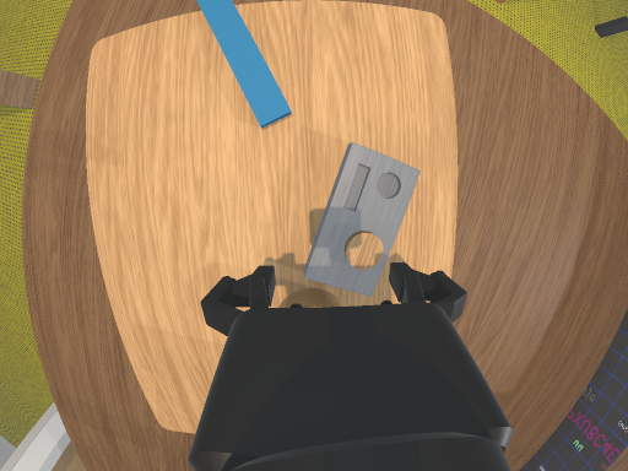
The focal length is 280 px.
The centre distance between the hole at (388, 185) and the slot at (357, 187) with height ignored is 2.6 centimeters.
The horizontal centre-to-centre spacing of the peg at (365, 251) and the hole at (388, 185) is 5.4 centimeters.
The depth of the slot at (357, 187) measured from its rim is 0.7 centimeters.
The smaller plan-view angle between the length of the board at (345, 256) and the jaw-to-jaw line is 70°.
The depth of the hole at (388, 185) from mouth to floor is 0.7 centimeters.
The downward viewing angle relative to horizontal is 77°.
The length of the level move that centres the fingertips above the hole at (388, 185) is 6.9 centimeters.
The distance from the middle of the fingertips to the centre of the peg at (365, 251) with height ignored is 3.4 centimeters.
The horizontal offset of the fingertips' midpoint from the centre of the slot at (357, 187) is 5.0 centimeters.
